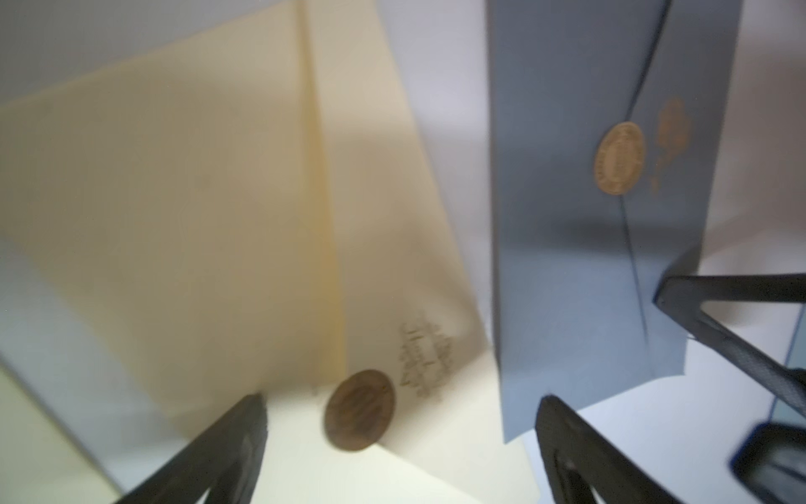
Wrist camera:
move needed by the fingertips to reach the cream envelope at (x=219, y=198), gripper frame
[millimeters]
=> Left: 55 mm / up: 63 mm / forward: 21 mm
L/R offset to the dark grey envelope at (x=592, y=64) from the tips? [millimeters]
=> Right: 69 mm
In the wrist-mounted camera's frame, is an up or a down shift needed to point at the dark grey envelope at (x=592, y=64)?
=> Up
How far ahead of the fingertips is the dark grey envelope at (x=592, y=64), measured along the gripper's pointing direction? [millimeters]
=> 58 mm
